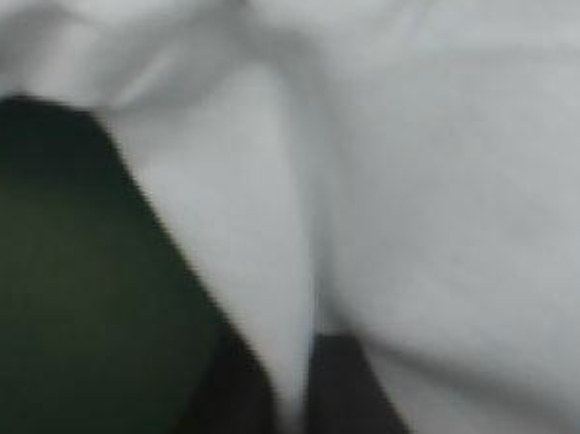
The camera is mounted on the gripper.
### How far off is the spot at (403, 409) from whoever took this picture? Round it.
0.12 meters.

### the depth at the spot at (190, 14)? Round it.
0.10 meters.

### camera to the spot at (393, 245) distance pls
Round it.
0.11 meters.

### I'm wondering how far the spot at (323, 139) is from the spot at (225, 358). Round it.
0.03 meters.

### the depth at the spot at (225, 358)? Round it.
0.11 meters.

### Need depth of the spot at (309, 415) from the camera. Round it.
0.10 meters.

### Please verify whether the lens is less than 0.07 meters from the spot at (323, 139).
No.

